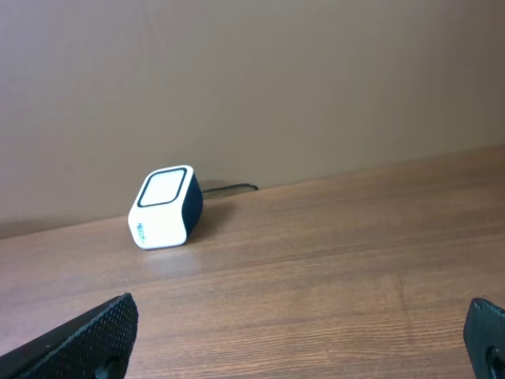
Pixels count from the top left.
(1) what depth is the scanner at pixel (164, 206) at
Solution: In this image, the depth of the scanner at pixel (164, 206) is roughly 51.2 cm.
(2) Measure the width of the scanner at pixel (164, 206) from the image.
Solution: Side to side, the width of the scanner at pixel (164, 206) is about 11.0 cm.
